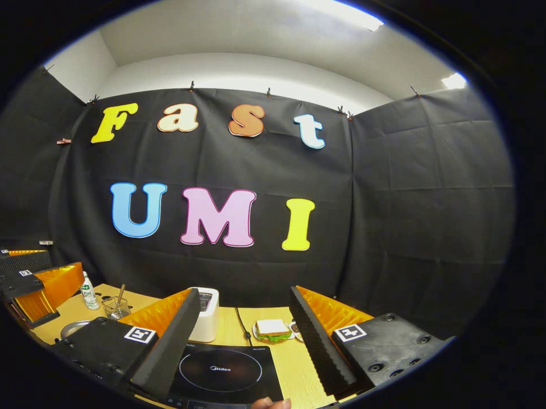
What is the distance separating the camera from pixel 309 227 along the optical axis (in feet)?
3.342

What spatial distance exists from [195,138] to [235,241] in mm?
678

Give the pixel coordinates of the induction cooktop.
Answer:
(220, 375)

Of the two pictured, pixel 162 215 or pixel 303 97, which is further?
pixel 303 97

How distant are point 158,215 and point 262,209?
0.544 m

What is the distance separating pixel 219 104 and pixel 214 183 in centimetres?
59.7

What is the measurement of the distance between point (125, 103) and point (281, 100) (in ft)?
3.592

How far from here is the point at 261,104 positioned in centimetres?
107.6

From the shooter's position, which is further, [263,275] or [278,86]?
[278,86]

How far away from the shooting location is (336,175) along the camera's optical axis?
111.8cm

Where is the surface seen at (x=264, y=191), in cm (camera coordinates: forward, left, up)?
(97.4, 4.3, 7.7)

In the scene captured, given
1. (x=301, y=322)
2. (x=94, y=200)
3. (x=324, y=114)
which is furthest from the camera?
(x=324, y=114)

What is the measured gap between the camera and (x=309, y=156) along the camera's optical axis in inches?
42.64

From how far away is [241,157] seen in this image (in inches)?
37.96

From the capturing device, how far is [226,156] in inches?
37.09

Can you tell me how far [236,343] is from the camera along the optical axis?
1.449 feet

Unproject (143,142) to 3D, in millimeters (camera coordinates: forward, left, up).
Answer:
(781, 703, 403)

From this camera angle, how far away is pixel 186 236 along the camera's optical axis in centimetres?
83.8
